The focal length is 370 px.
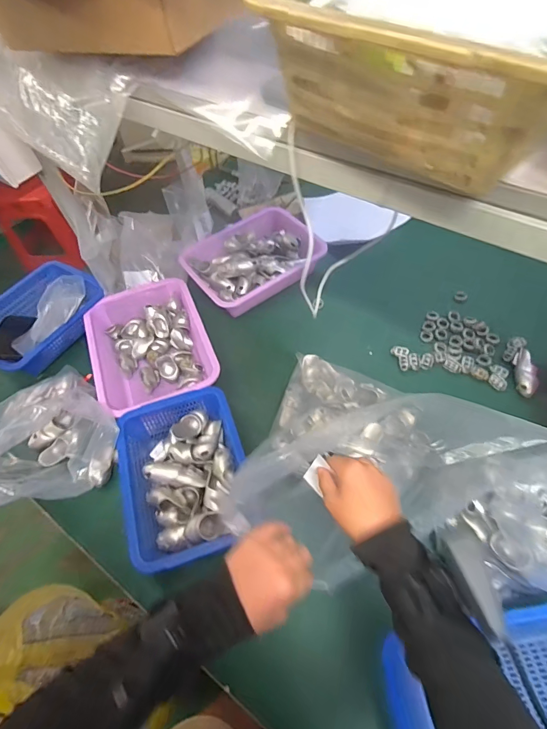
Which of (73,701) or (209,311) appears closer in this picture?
(73,701)

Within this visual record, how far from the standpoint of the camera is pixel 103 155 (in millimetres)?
501

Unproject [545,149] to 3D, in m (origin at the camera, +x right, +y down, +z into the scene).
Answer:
(0.239, -0.189, 0.326)

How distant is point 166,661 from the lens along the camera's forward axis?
0.245 m

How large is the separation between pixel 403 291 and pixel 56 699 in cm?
86.1

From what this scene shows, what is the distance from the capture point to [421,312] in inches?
32.91

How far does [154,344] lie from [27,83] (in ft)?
1.486

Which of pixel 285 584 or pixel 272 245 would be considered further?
pixel 272 245

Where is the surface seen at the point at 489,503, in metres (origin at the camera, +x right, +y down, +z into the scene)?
(0.277, 0.178, 0.475)

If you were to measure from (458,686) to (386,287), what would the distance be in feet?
2.440

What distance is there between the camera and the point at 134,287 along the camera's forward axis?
0.829 m

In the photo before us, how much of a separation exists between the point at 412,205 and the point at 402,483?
16.98 inches

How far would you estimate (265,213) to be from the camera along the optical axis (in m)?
0.967

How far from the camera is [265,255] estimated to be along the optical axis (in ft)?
2.997

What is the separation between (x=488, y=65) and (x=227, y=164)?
1.039 metres

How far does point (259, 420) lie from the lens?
2.394ft

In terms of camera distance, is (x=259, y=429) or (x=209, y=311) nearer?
(x=259, y=429)

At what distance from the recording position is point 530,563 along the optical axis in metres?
0.456

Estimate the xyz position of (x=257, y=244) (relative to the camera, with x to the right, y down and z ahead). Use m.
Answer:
(-0.038, -0.290, 0.900)

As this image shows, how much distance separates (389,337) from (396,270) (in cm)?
18.3

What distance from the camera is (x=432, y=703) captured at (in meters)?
0.279

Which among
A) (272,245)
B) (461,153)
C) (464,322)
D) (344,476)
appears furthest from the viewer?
(272,245)

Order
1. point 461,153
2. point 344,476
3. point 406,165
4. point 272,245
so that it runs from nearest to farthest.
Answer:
point 461,153, point 406,165, point 344,476, point 272,245
